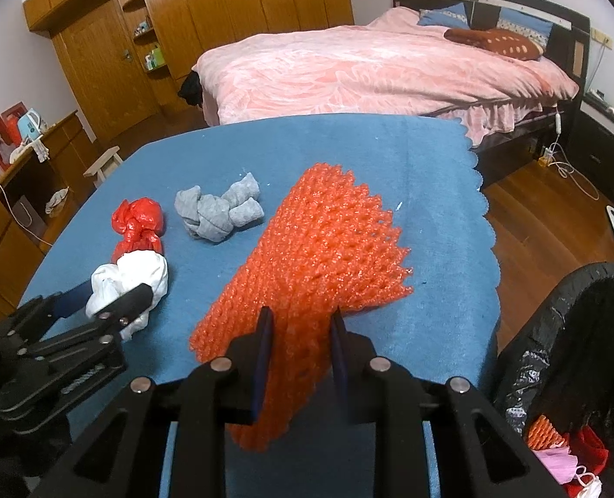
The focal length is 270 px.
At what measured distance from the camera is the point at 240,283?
0.474ft

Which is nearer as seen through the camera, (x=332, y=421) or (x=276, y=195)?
(x=332, y=421)

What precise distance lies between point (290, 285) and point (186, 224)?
12.6cm

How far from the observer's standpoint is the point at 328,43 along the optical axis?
2.743 feet

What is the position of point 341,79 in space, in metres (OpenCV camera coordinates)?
(0.080, -0.380, 0.504)

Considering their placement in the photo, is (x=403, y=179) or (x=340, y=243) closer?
(x=340, y=243)

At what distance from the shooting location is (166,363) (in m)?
0.155

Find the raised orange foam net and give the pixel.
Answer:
(325, 244)

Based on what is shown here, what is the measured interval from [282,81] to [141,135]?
257.1 centimetres

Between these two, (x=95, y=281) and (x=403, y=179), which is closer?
(x=95, y=281)

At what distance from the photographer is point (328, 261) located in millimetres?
133

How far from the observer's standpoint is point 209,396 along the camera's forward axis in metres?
0.060

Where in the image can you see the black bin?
(581,335)

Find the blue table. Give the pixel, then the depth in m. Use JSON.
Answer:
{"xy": [429, 174], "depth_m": 0.236}

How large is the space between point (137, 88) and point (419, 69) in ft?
11.051

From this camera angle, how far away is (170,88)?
2339 millimetres

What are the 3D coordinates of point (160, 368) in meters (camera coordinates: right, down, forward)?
(-0.103, 0.084, 0.153)

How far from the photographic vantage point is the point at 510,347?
11.5 centimetres

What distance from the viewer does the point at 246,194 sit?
8.80 inches

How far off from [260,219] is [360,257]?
0.124 meters
